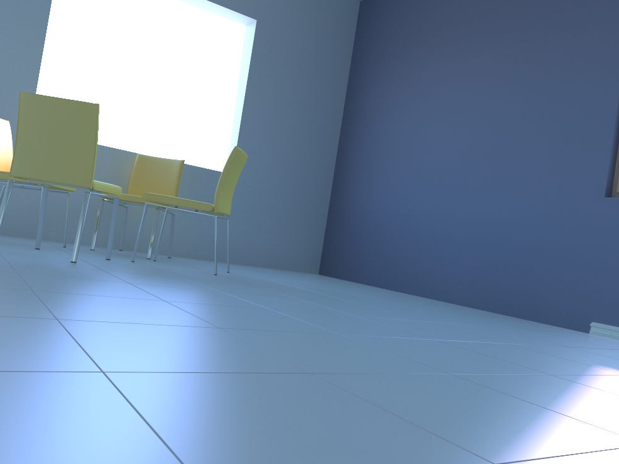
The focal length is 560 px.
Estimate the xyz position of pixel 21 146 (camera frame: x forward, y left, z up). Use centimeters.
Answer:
(244, 126, 38)

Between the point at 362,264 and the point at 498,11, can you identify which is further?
the point at 362,264

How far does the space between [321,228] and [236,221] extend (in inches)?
32.8

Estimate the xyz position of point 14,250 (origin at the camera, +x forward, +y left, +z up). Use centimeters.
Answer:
(259, 137, -8)

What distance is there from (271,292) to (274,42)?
282 centimetres

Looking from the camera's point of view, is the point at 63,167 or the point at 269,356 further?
the point at 63,167

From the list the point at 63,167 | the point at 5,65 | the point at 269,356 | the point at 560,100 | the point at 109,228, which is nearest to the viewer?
the point at 269,356

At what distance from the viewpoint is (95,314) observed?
123cm

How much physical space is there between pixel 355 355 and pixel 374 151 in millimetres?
3501

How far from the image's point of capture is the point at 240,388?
2.63 ft

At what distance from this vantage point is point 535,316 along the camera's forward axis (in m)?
3.14

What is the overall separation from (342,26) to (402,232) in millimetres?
2044

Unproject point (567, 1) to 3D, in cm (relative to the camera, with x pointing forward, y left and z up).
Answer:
(326, -151, 135)

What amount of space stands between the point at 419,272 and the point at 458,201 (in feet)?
1.89

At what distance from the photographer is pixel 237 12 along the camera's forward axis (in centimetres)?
440

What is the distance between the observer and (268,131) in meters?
4.61

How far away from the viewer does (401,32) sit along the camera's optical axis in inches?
177

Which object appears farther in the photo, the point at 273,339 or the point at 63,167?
the point at 63,167

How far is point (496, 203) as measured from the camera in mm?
3475

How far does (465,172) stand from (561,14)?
1.09 metres

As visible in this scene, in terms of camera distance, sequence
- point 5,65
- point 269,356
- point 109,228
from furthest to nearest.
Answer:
point 109,228 > point 5,65 > point 269,356

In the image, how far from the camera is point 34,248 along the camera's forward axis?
2899 mm

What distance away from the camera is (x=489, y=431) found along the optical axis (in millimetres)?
778
